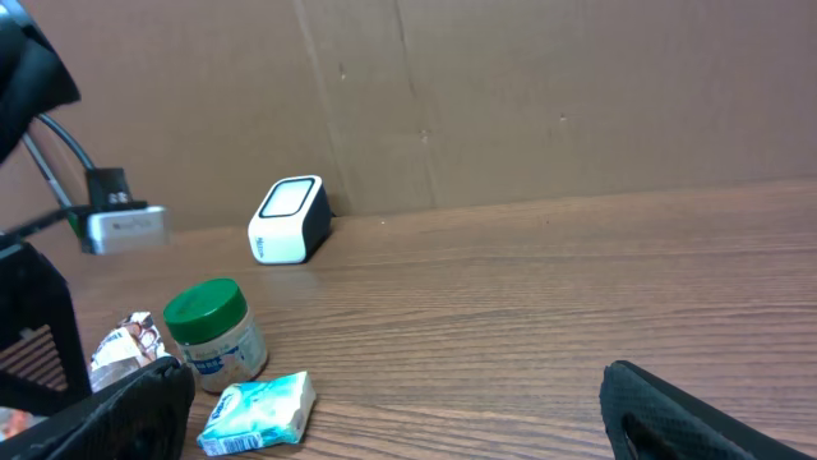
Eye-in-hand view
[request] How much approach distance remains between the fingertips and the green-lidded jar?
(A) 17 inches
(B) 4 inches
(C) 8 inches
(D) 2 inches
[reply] C
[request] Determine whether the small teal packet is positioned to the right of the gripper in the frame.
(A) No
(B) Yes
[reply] A
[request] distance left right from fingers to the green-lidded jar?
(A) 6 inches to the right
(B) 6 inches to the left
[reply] B
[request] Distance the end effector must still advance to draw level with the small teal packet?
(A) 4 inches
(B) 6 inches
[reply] B
